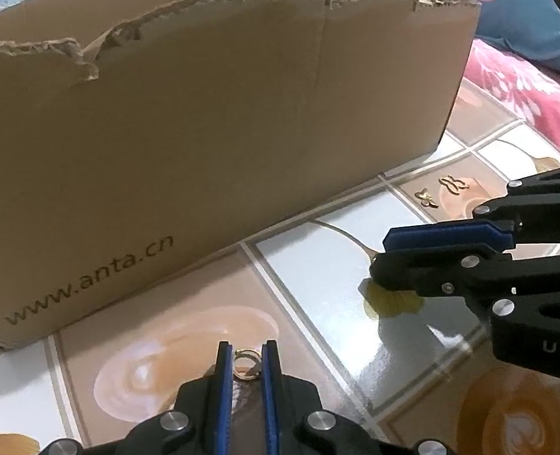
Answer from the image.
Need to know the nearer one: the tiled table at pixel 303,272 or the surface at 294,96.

the surface at 294,96

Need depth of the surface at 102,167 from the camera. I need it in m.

approx. 0.098 m

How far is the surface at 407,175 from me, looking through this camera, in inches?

approx. 8.6 in

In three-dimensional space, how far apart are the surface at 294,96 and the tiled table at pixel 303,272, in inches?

approx. 3.0 in

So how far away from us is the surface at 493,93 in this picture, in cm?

approx. 35.5 cm

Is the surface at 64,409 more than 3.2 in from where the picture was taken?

yes

